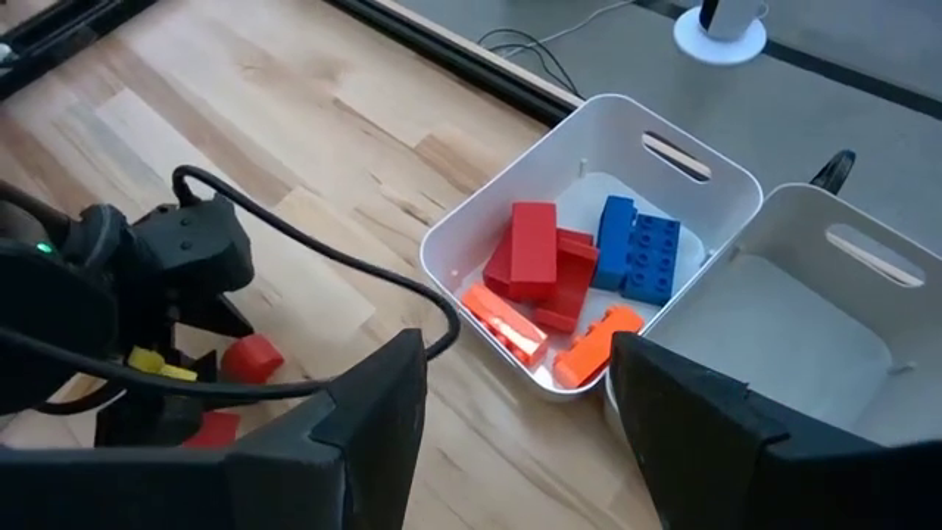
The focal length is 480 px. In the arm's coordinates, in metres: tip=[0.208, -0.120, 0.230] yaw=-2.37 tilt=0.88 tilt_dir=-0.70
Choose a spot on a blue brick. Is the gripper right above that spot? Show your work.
Blue brick: at (649, 280)
Spot straight below the gripper: (533, 471)
Gap right in the picture ≈ 0.089 m
Gap up in the picture ≈ 0.121 m
Picture right, in the arm's axes = (cos(yaw), sin(yaw)) = (cos(-2.37), sin(-2.37)) = (-0.717, -0.697)
Picture up, in the arm's axes = (-sin(yaw), cos(yaw)) = (0.697, -0.717)
Move = gap right · picture right + gap up · picture up = 0.089 · (-0.717, -0.697) + 0.121 · (0.697, -0.717) = (0.021, -0.149) m
Goal = tip + move = (0.208, -0.120) + (0.021, -0.149) = (0.229, -0.269) m
Distance to move = √(0.021² + (-0.149)²) = 0.150 m
Lined up (within 0.02 m)? 0.150 ≥ 0.02, so no
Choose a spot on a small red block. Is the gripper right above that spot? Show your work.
Small red block: at (532, 214)
Spot straight below the gripper: (533, 471)
Gap right in the picture ≈ 0.007 m
Gap up in the picture ≈ 0.155 m
Picture right, in the arm's axes = (cos(yaw), sin(yaw)) = (cos(-2.37), sin(-2.37)) = (-0.717, -0.697)
Picture up, in the arm's axes = (-sin(yaw), cos(yaw)) = (0.697, -0.717)
Move = gap right · picture right + gap up · picture up = 0.007 · (-0.717, -0.697) + 0.155 · (0.697, -0.717) = (0.103, -0.116) m
Goal = tip + move = (0.208, -0.120) + (0.103, -0.116) = (0.311, -0.236) m
Distance to move = √(0.103² + (-0.116)²) = 0.155 m
Lined up (within 0.02 m)? 0.155 ≥ 0.02, so no
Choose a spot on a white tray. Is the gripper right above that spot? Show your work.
White tray: at (590, 162)
Spot straight below the gripper: (533, 471)
Gap right in the picture ≈ 0.060 m
Gap up in the picture ≈ 0.236 m
Picture right, in the arm's axes = (cos(yaw), sin(yaw)) = (cos(-2.37), sin(-2.37)) = (-0.717, -0.697)
Picture up, in the arm's axes = (-sin(yaw), cos(yaw)) = (0.697, -0.717)
Move = gap right · picture right + gap up · picture up = 0.060 · (-0.717, -0.697) + 0.236 · (0.697, -0.717) = (0.121, -0.211) m
Goal = tip + move = (0.208, -0.120) + (0.121, -0.211) = (0.329, -0.331) m
Distance to move = √(0.121² + (-0.211)²) = 0.243 m
Lined up (within 0.02 m)? 0.243 ≥ 0.02, so no
